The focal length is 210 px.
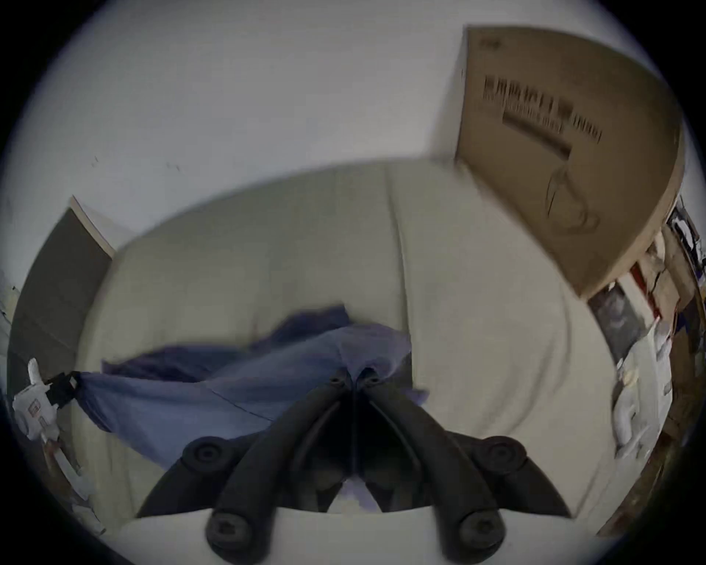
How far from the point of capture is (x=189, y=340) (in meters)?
0.25

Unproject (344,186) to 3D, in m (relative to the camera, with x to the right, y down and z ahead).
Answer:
(-0.019, -0.217, 0.440)

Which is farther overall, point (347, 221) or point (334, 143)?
point (334, 143)

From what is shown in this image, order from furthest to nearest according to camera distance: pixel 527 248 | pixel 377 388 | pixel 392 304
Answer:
1. pixel 527 248
2. pixel 392 304
3. pixel 377 388

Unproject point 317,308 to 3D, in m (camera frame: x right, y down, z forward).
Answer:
(-0.046, 0.033, 0.269)

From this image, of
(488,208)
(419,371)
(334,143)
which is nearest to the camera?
(419,371)

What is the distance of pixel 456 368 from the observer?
0.682ft

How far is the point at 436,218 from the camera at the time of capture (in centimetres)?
35.6

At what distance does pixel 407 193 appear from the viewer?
16.10 inches

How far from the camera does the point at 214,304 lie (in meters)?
0.29

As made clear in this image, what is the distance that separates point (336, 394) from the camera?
0.08m

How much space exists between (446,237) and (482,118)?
439 millimetres

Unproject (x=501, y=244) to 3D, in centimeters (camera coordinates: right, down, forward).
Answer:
(26.6, -7.0, 31.1)

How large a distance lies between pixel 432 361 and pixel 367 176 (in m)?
0.43

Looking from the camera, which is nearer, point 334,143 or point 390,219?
point 390,219

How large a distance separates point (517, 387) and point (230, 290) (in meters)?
0.43

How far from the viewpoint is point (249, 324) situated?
0.863 feet

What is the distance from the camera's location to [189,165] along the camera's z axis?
44.1 cm

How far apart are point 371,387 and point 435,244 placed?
287 millimetres

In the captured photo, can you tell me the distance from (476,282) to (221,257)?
1.453 feet

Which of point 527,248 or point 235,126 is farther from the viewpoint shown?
point 235,126

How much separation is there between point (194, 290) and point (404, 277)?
361 mm

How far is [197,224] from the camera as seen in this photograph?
0.44 m
